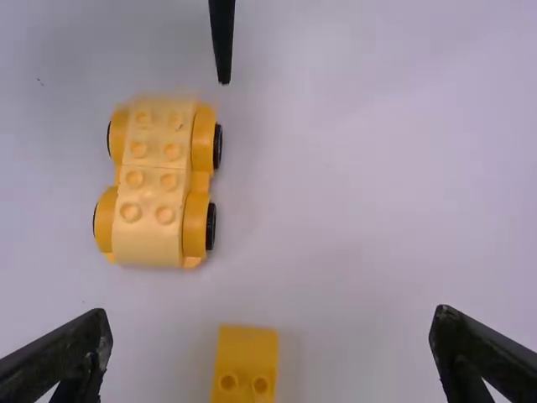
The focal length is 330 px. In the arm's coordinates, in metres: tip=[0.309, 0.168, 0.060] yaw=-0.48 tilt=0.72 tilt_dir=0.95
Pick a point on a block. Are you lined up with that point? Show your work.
Block: pixel (244, 361)
Where the gripper would land, going straight down: (252, 309)
Offset right in the image ~ -0.005 m
Offset up in the image ~ -0.024 m
Image right, in the arm's axes = (cos(yaw), sin(yaw)) = (cos(-0.48), sin(-0.48)) = (0.887, -0.462)
Image up, in the arm's axes = (-sin(yaw), cos(yaw)) = (0.462, 0.887)
Move = offset right * image right + offset up * image up = -0.005 * (0.887, -0.462) + (-0.024) * (0.462, 0.887) = (-0.016, -0.019) m
Target = tip + move = (0.309, 0.168) + (-0.016, -0.019) = (0.293, 0.149) m
Distance to move = sqrt((-0.016)**2 + (-0.019)**2) = 0.025 m
Lined up (within 0.02 m)? 0.025 >= 0.02, so no
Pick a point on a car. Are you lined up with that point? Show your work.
Car: pixel (152, 180)
Where the gripper would land, going straight down: (252, 309)
Offset right in the image ~ -0.052 m
Offset up in the image ~ 0.063 m
Image right, in the arm's axes = (cos(yaw), sin(yaw)) = (cos(-0.48), sin(-0.48)) = (0.887, -0.462)
Image up, in the arm's axes = (-sin(yaw), cos(yaw)) = (0.462, 0.887)
Move = offset right * image right + offset up * image up = -0.052 * (0.887, -0.462) + 0.063 * (0.462, 0.887) = (-0.017, 0.080) m
Target = tip + move = (0.309, 0.168) + (-0.017, 0.080) = (0.292, 0.248) m
Distance to move = sqrt((-0.017)**2 + 0.080**2) = 0.082 m
Lined up (within 0.02 m)? 0.082 >= 0.02, so no
